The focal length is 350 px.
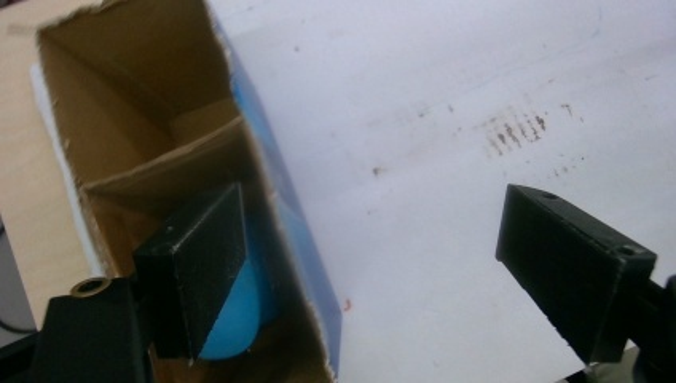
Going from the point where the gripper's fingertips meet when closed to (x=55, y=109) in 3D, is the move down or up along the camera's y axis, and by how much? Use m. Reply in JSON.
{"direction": "up", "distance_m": 0.053}

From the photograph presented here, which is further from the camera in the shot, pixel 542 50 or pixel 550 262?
pixel 542 50

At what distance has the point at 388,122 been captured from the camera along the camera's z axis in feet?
1.174

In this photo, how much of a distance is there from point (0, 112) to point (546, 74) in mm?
592

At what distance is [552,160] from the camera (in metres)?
0.354

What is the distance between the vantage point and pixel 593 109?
360 mm

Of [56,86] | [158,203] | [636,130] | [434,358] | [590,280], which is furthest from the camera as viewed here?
[636,130]

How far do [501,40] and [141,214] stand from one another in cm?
38.0

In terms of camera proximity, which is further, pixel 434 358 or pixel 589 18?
pixel 589 18

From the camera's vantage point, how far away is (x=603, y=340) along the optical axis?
0.069m

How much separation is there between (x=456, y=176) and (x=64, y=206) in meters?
0.415

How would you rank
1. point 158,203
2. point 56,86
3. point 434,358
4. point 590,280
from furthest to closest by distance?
point 434,358
point 158,203
point 56,86
point 590,280

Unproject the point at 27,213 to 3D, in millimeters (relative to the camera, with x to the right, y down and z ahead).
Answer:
(-334, 23, 369)

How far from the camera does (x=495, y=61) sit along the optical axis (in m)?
0.366

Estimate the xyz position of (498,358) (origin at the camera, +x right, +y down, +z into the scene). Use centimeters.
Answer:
(15.5, 16.1, 33.3)

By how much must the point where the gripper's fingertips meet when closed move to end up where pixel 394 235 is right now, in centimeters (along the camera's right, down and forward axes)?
(4.6, 3.6, 23.2)

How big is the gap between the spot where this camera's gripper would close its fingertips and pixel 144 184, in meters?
0.160

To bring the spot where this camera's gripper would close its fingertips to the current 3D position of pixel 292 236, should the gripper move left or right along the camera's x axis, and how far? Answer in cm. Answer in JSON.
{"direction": "left", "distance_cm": 3.6}

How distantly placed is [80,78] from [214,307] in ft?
0.719

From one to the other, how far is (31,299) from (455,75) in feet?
1.651

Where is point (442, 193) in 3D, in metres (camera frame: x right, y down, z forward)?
(0.105, 0.002, 0.350)

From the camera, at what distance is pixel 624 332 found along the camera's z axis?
68mm

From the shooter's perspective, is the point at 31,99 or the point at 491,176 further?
the point at 31,99

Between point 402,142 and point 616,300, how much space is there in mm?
299

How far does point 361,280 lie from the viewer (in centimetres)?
34.0

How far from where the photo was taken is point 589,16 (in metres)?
0.371

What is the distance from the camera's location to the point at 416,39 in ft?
1.208
